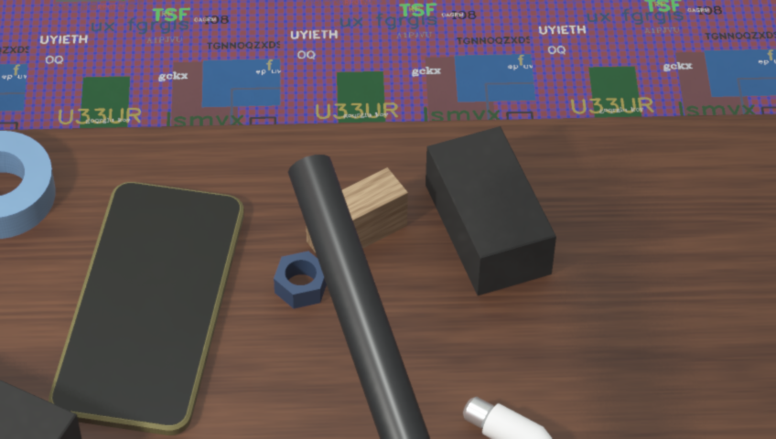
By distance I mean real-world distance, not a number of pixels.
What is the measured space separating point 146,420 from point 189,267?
97 mm

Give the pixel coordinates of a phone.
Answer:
[148,308]

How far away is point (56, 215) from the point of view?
3.832ft

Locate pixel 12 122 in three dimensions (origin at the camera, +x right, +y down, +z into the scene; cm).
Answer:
(-41.0, -10.6, 231.6)

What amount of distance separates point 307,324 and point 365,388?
0.166 meters

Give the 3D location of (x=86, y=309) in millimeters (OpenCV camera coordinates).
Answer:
(-159, 48, 1120)

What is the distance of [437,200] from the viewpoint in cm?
116.4

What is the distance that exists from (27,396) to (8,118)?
4.318 feet

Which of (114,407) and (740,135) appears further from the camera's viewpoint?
(740,135)

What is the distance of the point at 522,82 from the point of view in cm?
235.7

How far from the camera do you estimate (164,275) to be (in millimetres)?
1134

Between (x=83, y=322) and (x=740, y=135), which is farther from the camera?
(x=740, y=135)

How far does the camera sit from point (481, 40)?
2.394 m

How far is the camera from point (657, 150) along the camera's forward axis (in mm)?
1200

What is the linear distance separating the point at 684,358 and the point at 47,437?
33.5 cm

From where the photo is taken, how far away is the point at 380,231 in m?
1.154

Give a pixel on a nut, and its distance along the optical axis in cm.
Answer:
(299, 292), 112.2 cm

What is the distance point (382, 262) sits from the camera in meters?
1.151
